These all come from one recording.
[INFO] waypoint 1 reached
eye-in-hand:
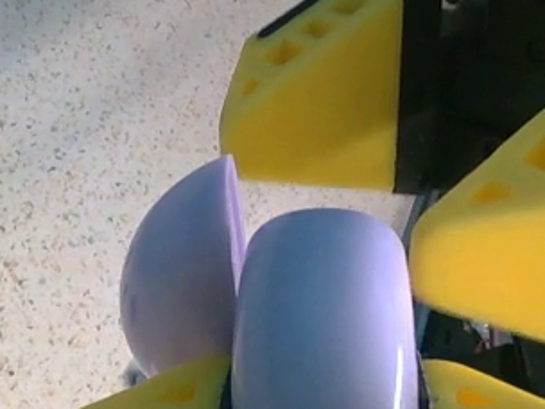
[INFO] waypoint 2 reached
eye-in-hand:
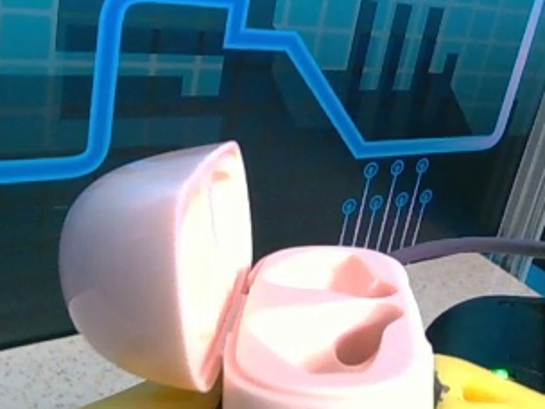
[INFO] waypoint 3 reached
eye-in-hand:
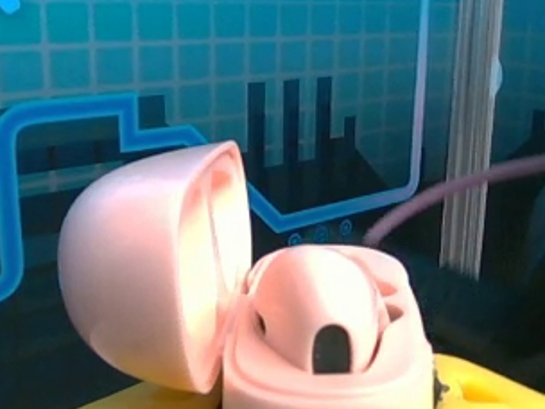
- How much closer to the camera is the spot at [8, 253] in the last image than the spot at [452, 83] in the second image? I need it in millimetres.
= 159
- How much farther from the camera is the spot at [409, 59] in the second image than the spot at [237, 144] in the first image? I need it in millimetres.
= 514
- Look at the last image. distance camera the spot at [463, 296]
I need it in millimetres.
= 229
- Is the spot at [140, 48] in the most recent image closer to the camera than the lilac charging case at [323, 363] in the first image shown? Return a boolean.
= False
